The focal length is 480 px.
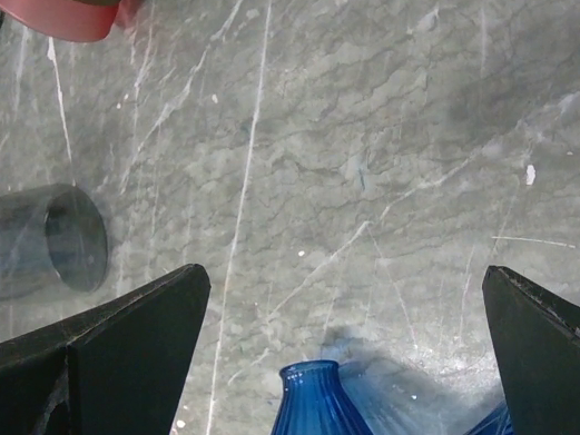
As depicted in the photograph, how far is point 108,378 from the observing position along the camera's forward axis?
0.100m

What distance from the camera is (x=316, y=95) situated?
255 millimetres

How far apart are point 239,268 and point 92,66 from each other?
19.1 cm

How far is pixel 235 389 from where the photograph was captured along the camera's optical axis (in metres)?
0.318

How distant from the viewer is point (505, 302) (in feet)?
0.390

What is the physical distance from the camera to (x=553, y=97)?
18.3 centimetres

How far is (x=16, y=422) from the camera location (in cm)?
7.6

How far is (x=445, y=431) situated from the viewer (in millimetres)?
229

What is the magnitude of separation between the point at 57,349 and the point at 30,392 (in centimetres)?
1.0

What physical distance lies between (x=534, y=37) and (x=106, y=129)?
29.5 cm

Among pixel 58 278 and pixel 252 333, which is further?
pixel 58 278

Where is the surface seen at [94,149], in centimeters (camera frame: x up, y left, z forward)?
(5.0, 14.2, 38.1)

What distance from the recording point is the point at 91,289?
40.3 cm

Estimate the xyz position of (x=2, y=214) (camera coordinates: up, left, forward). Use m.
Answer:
(0.002, 0.185, 0.346)

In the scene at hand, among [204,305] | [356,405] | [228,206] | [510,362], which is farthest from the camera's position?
[228,206]

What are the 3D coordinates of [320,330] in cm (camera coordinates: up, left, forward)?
(-6.3, -1.8, 27.1)

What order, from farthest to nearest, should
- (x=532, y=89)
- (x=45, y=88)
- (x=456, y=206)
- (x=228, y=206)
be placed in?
1. (x=45, y=88)
2. (x=228, y=206)
3. (x=456, y=206)
4. (x=532, y=89)

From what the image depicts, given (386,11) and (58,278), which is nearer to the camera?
(386,11)

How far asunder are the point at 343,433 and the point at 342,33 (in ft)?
0.636

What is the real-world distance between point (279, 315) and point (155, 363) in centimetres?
17.1

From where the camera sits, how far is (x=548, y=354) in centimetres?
9.2

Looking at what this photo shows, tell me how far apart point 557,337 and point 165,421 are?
9.4 centimetres

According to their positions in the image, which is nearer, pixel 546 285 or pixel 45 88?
pixel 546 285
